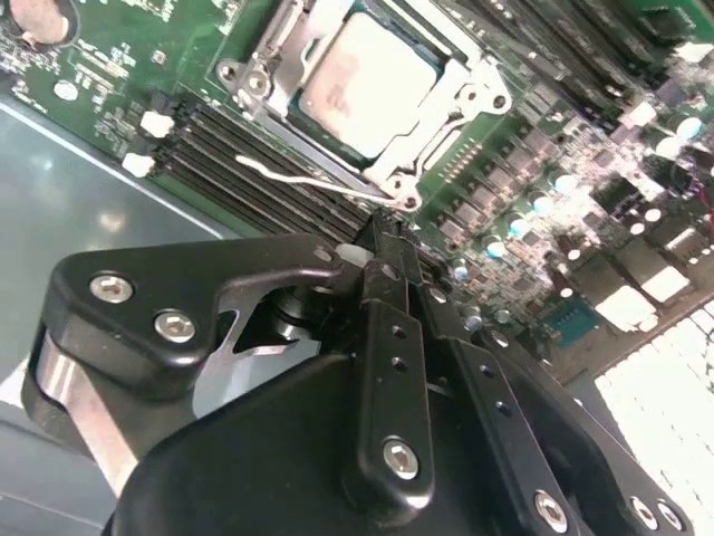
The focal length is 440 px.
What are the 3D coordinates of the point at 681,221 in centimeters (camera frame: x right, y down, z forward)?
(14.4, -2.0, 19.4)

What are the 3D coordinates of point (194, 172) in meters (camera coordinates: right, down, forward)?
(-0.072, -0.042, 0.198)

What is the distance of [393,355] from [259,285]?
0.031 metres

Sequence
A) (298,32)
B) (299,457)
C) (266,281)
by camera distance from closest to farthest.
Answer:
(299,457)
(266,281)
(298,32)

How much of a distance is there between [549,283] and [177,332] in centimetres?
20.1

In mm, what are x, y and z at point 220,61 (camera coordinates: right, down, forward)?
(-53, -80, 173)

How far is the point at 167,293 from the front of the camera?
0.075 metres

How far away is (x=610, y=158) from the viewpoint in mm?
187

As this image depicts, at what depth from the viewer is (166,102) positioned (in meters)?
0.169

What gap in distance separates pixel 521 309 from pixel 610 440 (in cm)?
14.8

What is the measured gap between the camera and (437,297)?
0.123m

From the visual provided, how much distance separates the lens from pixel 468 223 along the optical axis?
0.205 metres

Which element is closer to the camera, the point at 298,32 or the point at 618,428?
the point at 298,32

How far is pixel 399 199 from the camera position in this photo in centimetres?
19.8

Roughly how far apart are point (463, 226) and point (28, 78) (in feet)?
0.641

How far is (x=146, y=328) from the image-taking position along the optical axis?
67 millimetres

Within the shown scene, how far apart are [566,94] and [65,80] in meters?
0.202

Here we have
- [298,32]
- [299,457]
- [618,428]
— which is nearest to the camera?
[299,457]

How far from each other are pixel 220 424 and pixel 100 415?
19 millimetres

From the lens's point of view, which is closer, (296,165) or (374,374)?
(374,374)

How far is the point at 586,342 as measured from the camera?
22.3 cm

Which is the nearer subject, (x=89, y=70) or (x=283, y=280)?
(x=283, y=280)

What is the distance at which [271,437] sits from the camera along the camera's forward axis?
0.064 meters
